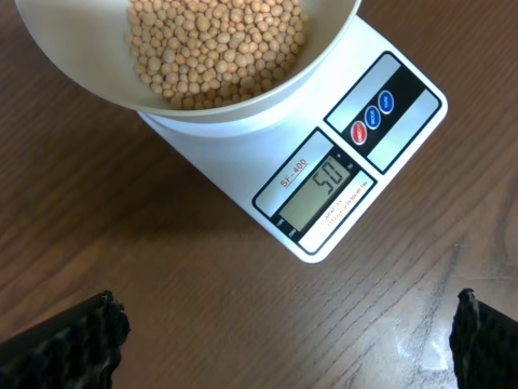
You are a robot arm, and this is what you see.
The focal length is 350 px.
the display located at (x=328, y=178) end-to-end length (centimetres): 5
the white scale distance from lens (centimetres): 24
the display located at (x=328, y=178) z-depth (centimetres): 24
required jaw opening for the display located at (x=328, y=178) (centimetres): 2
